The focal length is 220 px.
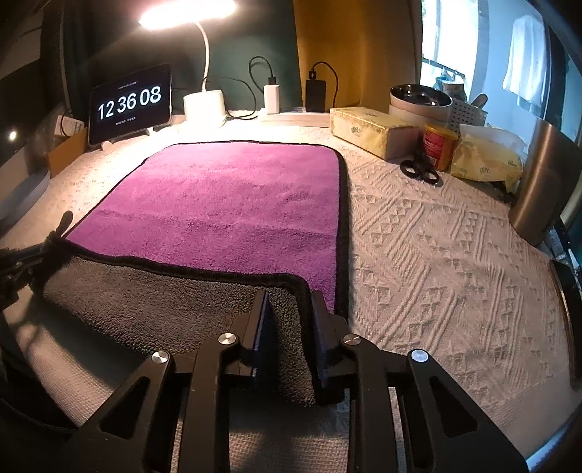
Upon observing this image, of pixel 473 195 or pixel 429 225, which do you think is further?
pixel 473 195

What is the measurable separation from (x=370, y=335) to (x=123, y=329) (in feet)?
0.46

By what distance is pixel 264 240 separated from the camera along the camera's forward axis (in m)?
0.17

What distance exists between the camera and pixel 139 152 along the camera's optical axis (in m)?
0.33

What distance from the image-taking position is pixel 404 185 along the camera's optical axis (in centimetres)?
23.5

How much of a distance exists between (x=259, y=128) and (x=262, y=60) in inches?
6.86

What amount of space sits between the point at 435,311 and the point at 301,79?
1.636 feet

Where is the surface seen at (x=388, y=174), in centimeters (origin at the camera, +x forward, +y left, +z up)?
(25.6, -12.6, 8.1)

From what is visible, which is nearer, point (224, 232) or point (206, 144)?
point (224, 232)

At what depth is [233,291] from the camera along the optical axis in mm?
127

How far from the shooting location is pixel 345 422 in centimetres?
8.1

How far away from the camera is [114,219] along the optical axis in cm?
18.6

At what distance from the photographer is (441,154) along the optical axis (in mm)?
259

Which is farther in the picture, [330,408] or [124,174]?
[124,174]

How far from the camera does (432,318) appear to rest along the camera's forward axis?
119 millimetres

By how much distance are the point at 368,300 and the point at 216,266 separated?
10.3 cm

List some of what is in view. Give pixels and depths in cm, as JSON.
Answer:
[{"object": "white-based desk lamp", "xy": [203, 103], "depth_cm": 39.2}, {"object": "tablet clock", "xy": [130, 103], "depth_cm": 37.5}, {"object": "yellow tissue box", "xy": [371, 125], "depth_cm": 27.1}]

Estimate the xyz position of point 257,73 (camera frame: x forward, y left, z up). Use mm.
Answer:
(389, 67, 357)
